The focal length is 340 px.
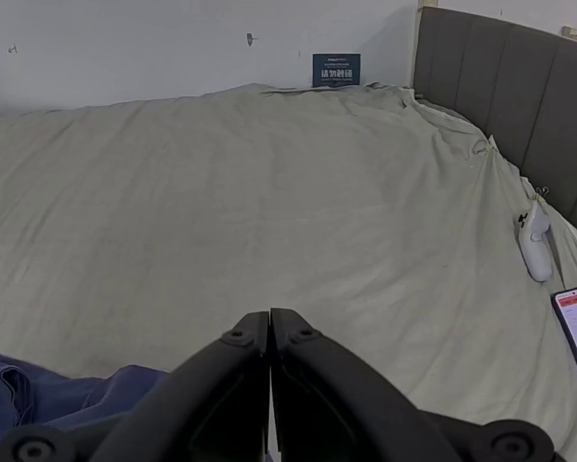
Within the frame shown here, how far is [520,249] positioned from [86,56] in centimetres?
138.7

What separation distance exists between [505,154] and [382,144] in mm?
275

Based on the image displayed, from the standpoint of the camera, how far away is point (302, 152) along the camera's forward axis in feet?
2.222

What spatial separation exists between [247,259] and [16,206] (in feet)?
1.618

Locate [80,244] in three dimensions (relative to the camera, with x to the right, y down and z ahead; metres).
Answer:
(-0.327, 0.034, 0.469)

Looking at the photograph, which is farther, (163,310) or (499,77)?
(499,77)

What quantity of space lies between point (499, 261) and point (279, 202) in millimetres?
358

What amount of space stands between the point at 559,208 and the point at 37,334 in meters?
0.815

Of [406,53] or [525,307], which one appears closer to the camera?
[525,307]

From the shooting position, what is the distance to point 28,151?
0.713 meters

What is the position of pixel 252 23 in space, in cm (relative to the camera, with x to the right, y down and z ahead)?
(-11.8, -69.0, 97.3)

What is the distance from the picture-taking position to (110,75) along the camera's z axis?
40.30 inches

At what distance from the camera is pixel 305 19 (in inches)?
38.52

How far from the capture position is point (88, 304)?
1.283ft

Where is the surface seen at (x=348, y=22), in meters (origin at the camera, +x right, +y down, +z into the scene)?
(0.217, -0.710, 0.994)

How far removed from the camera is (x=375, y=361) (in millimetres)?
350

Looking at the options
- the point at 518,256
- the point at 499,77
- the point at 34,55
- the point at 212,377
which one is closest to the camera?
the point at 212,377

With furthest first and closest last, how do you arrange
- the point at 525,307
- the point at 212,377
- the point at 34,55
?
the point at 34,55
the point at 525,307
the point at 212,377

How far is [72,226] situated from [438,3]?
4.327 feet

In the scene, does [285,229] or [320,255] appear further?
[285,229]

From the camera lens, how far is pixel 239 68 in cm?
106.9

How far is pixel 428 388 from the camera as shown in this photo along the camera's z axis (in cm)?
31.9

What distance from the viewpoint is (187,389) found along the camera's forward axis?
0.068 m
